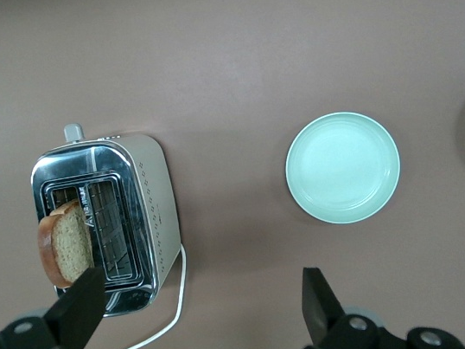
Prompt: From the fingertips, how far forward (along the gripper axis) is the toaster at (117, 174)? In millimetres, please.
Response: 286 mm.

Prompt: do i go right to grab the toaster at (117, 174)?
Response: No.

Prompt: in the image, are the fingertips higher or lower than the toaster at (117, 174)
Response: Lower.

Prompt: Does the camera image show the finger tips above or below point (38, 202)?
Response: Below.

